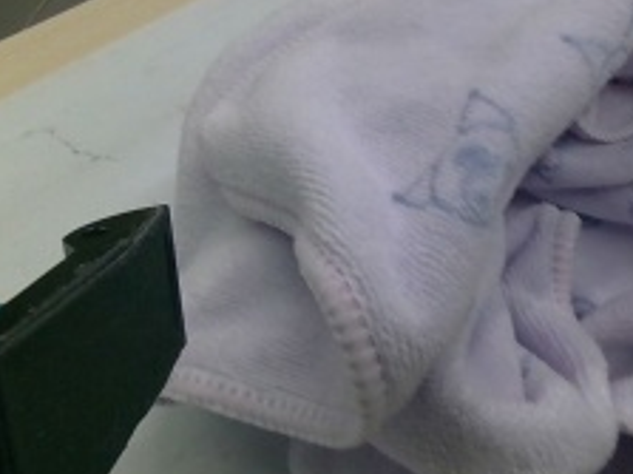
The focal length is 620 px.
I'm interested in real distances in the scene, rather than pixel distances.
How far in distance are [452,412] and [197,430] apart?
0.089 metres

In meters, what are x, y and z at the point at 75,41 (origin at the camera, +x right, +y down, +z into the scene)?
(-0.116, -0.096, 0.316)

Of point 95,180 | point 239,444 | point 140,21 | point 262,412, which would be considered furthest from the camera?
point 140,21

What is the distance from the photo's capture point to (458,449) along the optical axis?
0.353 feet

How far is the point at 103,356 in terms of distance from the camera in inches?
3.04

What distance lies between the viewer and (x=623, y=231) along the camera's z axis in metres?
0.174

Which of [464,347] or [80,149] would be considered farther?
[80,149]

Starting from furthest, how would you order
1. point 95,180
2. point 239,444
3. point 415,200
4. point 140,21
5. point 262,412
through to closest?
point 140,21, point 95,180, point 239,444, point 262,412, point 415,200

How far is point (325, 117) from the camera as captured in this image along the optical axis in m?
0.110

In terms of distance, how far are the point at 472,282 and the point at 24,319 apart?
2.68 inches

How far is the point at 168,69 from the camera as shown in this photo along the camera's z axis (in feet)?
0.910

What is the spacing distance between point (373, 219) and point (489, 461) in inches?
1.91

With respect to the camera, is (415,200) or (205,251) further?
(205,251)

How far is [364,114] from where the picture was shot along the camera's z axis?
11.0 cm

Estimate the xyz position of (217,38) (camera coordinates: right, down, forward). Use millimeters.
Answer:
(-45, -92, 289)

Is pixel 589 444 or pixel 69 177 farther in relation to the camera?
pixel 69 177

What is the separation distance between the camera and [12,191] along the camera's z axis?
0.240 meters

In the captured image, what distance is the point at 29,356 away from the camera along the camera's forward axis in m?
0.065

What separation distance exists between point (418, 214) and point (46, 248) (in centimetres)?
16.4

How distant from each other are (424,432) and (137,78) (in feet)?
0.714

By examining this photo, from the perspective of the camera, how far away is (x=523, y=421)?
10.5cm

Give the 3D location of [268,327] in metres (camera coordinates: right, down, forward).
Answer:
(-0.009, 0.018, 0.129)

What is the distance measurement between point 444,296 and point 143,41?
23.9 cm
